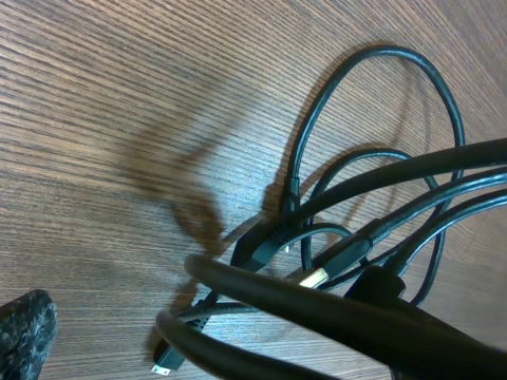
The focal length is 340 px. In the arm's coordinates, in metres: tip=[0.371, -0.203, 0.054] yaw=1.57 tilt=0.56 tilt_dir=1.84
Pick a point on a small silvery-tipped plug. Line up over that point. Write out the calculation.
Small silvery-tipped plug: pixel (164, 363)
Where the gripper would land: (140, 226)
Offset right in the image ≈ 0.007 m
Offset up in the image ≈ -0.078 m
Image right, in the arm's axes = (cos(yaw), sin(yaw)) = (cos(1.57), sin(1.57)) = (0.001, 1.000)
Image up, in the arm's axes = (-sin(yaw), cos(yaw)) = (-1.000, 0.001)
Move = offset right × image right + offset up × image up = 0.007 × (0.001, 1.000) + (-0.078) × (-1.000, 0.001) = (0.078, 0.007) m
New position = tip + move = (0.371, -0.203) + (0.078, 0.007) = (0.449, -0.196) m
Length of the move = √(0.078² + 0.007²) = 0.078 m
Lined up to begin with (within 0.02 m)? 0.078 ≥ 0.02, so no
